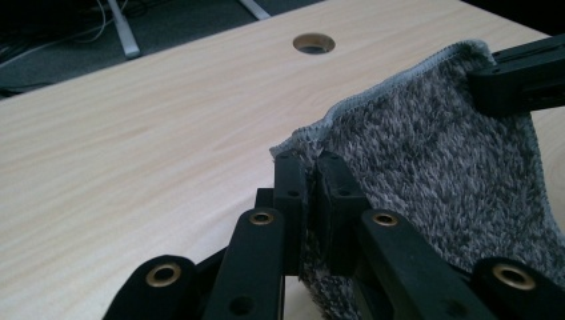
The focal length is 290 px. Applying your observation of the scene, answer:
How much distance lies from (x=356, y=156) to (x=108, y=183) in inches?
7.65

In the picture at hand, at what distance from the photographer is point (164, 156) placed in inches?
9.15

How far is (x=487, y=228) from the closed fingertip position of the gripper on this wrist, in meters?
0.092

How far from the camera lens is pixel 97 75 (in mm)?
303

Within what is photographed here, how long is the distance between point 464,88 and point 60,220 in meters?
0.254

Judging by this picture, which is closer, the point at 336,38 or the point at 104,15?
the point at 336,38

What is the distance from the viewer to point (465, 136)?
0.137m

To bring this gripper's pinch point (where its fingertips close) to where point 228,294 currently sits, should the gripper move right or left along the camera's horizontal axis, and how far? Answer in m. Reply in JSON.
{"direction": "left", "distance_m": 0.019}

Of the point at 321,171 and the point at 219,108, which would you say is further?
the point at 219,108

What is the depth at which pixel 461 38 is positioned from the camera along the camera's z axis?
1.163ft

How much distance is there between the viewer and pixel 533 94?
12.3 cm

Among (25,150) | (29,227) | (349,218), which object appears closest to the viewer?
(349,218)

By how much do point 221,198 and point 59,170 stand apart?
13.3cm

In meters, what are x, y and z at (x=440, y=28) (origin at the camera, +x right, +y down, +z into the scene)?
(0.203, -0.169, 0.369)

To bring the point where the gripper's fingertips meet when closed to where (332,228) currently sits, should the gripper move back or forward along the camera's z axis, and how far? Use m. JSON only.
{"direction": "back", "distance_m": 0.039}

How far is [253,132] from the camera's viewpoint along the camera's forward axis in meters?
0.250

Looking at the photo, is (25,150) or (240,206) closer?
(240,206)

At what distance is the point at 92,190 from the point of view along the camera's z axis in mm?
212

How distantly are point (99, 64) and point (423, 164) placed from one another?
172.1cm

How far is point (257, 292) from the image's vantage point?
50 millimetres

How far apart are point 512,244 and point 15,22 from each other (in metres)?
2.193

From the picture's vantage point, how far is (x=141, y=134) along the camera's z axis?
249 millimetres

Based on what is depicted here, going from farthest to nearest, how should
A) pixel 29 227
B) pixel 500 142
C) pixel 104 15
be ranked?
pixel 104 15, pixel 29 227, pixel 500 142

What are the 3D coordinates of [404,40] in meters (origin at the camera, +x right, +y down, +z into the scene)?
(0.148, -0.145, 0.350)

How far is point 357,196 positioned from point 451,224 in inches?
3.04

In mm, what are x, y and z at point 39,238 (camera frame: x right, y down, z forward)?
(-160, 51, 188)

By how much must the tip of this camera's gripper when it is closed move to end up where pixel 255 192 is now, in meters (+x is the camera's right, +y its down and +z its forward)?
(-0.030, 0.016, 0.098)
